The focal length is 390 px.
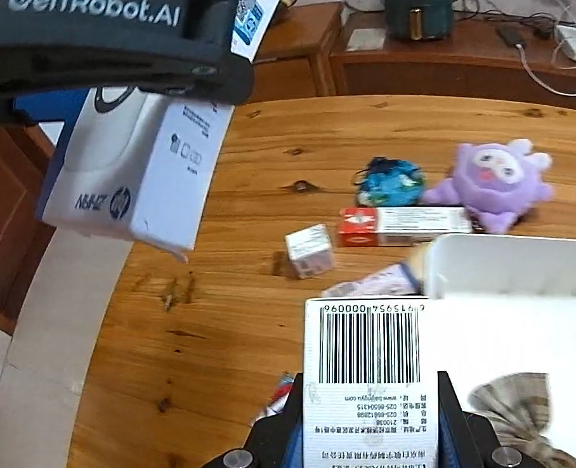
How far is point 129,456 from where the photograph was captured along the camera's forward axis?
34.7cm

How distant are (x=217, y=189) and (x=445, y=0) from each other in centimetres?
105.1

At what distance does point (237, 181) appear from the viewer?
530mm

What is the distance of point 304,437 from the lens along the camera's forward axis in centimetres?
8.5

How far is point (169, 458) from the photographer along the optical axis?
33.4 cm

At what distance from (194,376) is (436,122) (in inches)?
17.31

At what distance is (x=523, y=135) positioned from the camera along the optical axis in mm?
443

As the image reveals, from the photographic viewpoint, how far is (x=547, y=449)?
214mm

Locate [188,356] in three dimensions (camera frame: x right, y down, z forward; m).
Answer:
(-0.111, 0.125, 0.395)

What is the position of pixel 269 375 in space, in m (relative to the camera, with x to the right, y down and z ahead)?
(-0.021, 0.133, 0.355)

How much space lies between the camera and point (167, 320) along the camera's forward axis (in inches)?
16.95

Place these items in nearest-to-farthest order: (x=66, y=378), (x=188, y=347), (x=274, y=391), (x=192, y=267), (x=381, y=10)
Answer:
1. (x=274, y=391)
2. (x=188, y=347)
3. (x=192, y=267)
4. (x=66, y=378)
5. (x=381, y=10)

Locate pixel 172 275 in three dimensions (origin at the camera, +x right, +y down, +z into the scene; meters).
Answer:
(-0.143, 0.047, 0.467)

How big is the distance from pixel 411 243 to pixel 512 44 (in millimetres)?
1130

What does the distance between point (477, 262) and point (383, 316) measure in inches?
9.92

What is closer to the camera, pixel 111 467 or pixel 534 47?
pixel 111 467

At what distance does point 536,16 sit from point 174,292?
5.195 feet

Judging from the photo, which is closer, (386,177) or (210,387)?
(210,387)

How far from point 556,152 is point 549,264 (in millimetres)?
224

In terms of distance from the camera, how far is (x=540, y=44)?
1.048m

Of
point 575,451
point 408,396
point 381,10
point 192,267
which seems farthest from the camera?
point 381,10

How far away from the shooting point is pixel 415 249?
37.9cm

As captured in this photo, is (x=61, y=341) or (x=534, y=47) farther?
(x=61, y=341)
